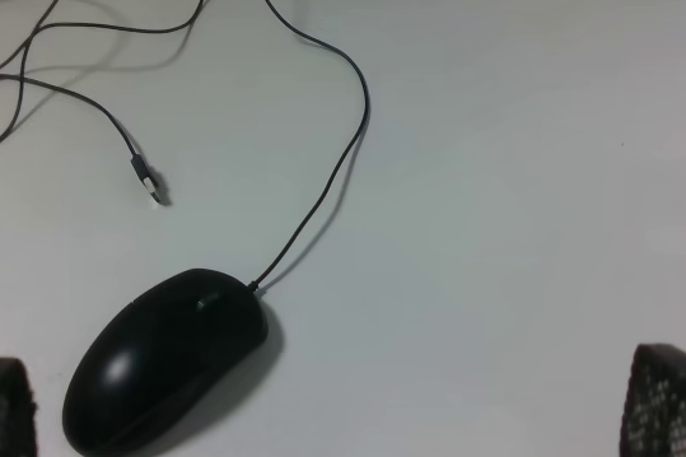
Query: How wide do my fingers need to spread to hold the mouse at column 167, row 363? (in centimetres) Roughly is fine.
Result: 6 centimetres, roughly.
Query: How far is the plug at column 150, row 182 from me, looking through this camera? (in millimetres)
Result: Roughly 473 millimetres from the viewpoint.
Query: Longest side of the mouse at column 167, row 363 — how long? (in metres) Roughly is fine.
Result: It's about 0.11 metres long.
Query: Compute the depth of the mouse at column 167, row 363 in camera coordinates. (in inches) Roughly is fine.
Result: Around 14 inches.
